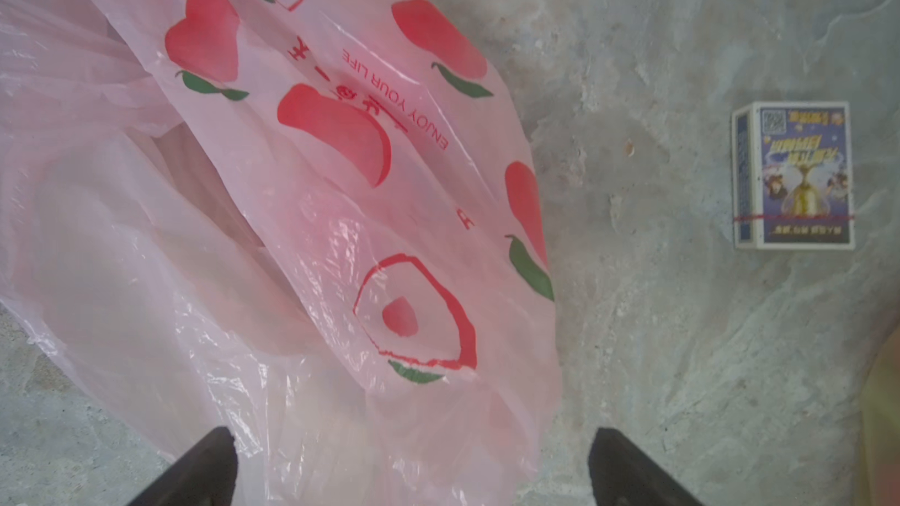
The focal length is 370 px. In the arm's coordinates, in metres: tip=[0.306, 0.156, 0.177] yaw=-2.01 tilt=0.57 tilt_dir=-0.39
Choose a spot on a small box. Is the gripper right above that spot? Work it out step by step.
Small box: at (790, 137)
Going straight down, the gripper lands at: (422, 333)
Gap right in the image: about 0.237 m
Gap up in the image: about 0.123 m
Image right, in the arm's axes = (cos(yaw), sin(yaw)) = (cos(-2.01), sin(-2.01)) = (-0.425, -0.905)
Image up, in the arm's axes = (-sin(yaw), cos(yaw)) = (0.905, -0.425)
Move = gap right * image right + gap up * image up = 0.237 * (-0.425, -0.905) + 0.123 * (0.905, -0.425) = (0.011, -0.267) m
New position = tip + move = (0.306, 0.156) + (0.011, -0.267) = (0.317, -0.111) m
Length of the move = sqrt(0.011^2 + (-0.267)^2) = 0.267 m
Lined up (within 0.02 m)? 0.267 >= 0.02, so no
